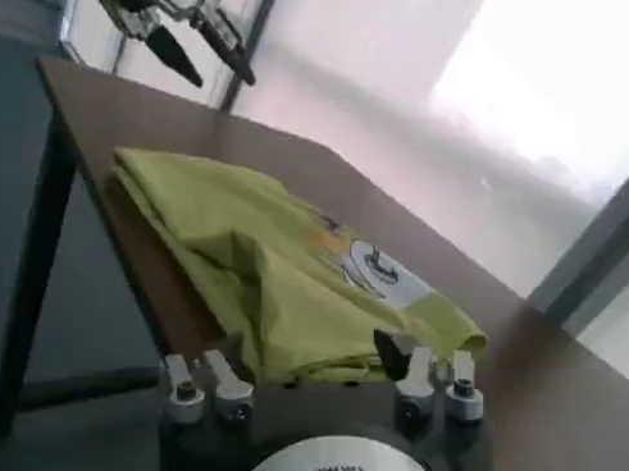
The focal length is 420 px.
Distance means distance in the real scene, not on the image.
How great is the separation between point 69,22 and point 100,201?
13.045 ft

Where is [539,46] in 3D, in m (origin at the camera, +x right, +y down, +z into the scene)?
(0.443, -0.371, 0.845)

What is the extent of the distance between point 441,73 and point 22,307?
962mm

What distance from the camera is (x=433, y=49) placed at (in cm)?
99.6

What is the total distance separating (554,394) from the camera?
39.9 centimetres

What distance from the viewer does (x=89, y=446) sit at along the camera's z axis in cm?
78.4

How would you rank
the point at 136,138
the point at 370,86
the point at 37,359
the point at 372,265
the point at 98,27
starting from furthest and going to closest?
1. the point at 98,27
2. the point at 370,86
3. the point at 37,359
4. the point at 136,138
5. the point at 372,265

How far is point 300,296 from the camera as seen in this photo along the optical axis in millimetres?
255

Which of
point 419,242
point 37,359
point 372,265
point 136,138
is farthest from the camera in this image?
point 37,359

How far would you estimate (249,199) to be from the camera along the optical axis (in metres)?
0.361

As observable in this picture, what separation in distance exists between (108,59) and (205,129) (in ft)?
8.928

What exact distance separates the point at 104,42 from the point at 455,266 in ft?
10.170

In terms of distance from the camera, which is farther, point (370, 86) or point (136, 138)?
point (370, 86)

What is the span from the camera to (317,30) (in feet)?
4.136

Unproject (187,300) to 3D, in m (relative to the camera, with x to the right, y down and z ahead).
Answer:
(-0.079, 0.040, 0.256)

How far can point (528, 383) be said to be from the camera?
0.394 meters

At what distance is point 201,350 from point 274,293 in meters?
0.051

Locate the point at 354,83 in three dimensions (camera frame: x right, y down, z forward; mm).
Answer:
(106, -412, 1148)

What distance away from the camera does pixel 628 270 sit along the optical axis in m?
0.736

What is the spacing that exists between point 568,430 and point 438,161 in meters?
0.703

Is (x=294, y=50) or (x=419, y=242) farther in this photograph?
(x=294, y=50)

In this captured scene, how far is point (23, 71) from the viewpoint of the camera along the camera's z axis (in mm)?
2455

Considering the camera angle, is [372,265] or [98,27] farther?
[98,27]
